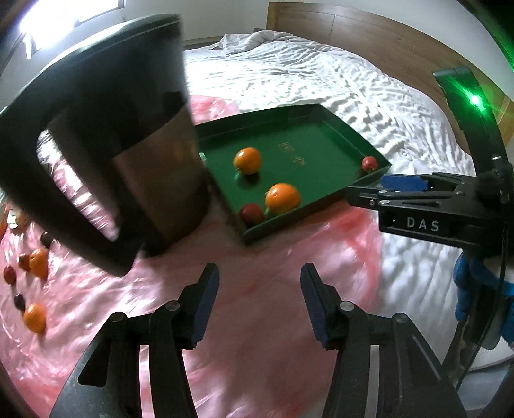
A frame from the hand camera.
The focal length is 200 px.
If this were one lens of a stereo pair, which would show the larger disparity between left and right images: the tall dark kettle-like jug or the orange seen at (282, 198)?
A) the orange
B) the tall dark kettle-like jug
B
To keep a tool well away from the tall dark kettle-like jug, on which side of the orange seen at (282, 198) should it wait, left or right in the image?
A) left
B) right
B
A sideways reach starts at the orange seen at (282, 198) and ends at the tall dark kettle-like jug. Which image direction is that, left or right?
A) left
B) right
A
